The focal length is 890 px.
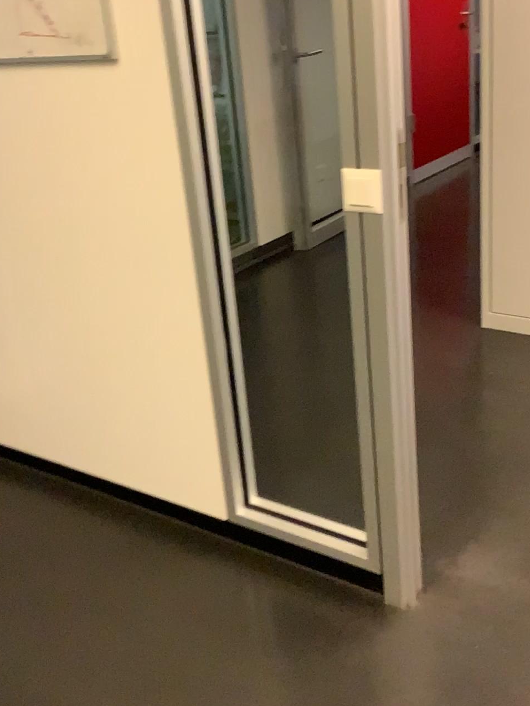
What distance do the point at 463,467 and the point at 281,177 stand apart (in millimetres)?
2618

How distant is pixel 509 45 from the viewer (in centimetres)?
313

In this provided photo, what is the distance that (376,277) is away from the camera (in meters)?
1.84

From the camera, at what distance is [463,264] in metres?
4.45

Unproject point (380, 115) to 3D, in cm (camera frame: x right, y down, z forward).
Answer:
(22, -46, 169)

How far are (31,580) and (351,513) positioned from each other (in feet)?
2.84

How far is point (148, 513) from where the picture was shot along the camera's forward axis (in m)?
2.58

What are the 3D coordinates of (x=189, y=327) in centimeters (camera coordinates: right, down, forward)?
(-19, -7, 220)

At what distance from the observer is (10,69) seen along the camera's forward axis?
228 centimetres

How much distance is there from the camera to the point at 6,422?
9.43 ft

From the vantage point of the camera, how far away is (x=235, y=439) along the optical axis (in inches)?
92.7

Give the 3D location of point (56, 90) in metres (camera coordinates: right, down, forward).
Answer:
(-0.52, -0.66, 2.20)

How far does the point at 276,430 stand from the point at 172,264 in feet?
3.29

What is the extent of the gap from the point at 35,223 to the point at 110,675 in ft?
3.90

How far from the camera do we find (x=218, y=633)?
2.11 metres

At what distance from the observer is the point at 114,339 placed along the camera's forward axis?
2.39m

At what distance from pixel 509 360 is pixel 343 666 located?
5.52ft

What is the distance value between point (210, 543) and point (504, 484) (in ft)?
2.82
